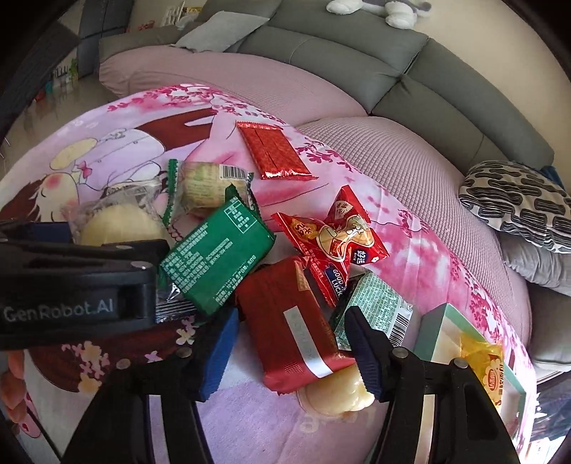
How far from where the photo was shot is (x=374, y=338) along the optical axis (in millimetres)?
78

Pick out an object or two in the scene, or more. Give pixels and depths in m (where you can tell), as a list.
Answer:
- bare pale round sweet (335, 396): 0.095 m
- grey sofa (339, 46)
- yellow packet (482, 368)
- mint-edged box (439, 332): 0.131 m
- puffy bright red pouch (335, 243): 0.139 m
- dark red packet (293, 321): 0.106 m

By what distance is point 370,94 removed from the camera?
2.121ft

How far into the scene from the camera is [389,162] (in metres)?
0.33

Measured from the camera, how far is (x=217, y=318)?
97 mm

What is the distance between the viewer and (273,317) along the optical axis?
4.30 inches

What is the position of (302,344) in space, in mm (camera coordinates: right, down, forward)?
(6, 44, 99)

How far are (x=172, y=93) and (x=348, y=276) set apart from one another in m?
0.38

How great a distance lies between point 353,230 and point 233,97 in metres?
0.34

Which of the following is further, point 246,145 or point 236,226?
point 246,145

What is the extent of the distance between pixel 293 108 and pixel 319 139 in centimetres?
14.1

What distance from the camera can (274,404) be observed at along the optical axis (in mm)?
107

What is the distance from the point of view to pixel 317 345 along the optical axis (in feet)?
0.32

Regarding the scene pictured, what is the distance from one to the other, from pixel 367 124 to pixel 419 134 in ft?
1.14

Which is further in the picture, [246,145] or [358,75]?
[358,75]

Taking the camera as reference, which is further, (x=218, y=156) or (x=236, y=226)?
(x=218, y=156)

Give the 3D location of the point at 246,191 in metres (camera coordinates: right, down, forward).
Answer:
(-0.035, -0.048, 0.169)

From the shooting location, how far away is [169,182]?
0.508ft
